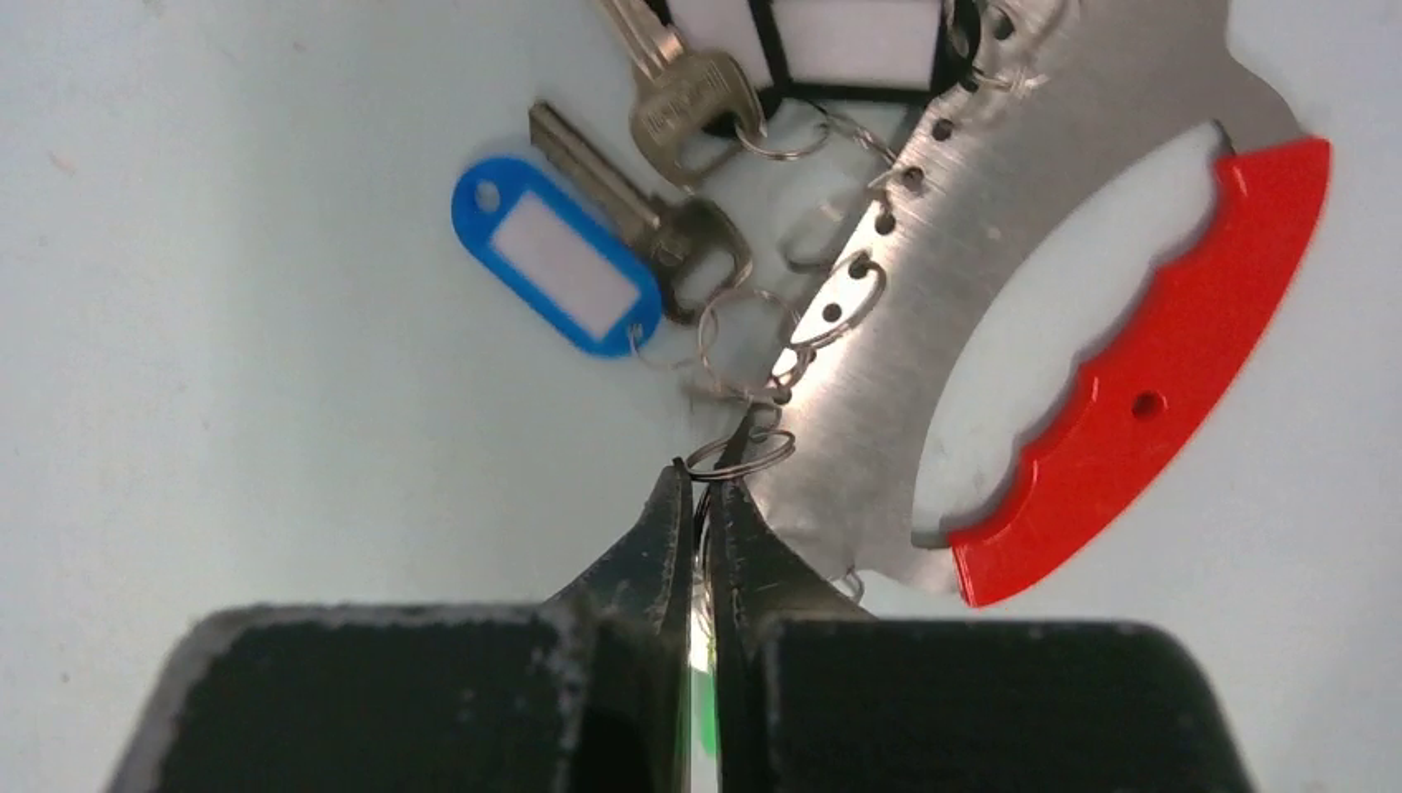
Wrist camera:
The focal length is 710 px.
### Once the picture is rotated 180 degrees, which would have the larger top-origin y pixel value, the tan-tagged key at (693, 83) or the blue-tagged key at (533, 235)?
the tan-tagged key

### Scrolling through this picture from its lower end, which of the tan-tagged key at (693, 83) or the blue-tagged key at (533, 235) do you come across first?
the blue-tagged key

